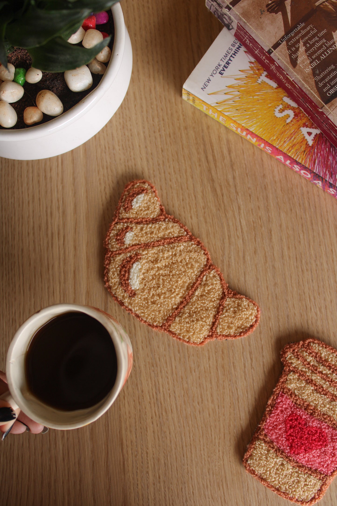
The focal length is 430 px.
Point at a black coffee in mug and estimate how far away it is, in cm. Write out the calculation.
Position in the image: (71, 362)
Edges: (61, 409), (82, 313)
Apparent size = √((82 − 61)² + (409 − 313)²) = 98 px
True size ≈ 7.1 cm
Distance from the camera = focal length × true size ÷ apparent size = 430 × 7.1 ÷ 98 = 31.2 cm
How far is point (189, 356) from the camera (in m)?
0.344
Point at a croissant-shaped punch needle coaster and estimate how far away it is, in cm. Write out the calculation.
Position in the image: (169, 274)
Edges: (115, 213), (229, 338)
Apparent size = √((229 − 115)² + (338 − 213)²) = 169 px
True size ≈ 13.6 cm
Distance from the camera = focal length × true size ÷ apparent size = 430 × 13.6 ÷ 169 = 34.6 cm
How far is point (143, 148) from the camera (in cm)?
36.4
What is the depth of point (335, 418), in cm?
33.1
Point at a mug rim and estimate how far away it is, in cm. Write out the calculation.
Position in the image: (26, 341)
Edges: (59, 429), (66, 303)
Apparent size = √((66 − 59)² + (429 − 303)²) = 126 px
True size ≈ 7.9 cm
Distance from the camera = focal length × true size ÷ apparent size = 430 × 7.9 ÷ 126 = 27.0 cm
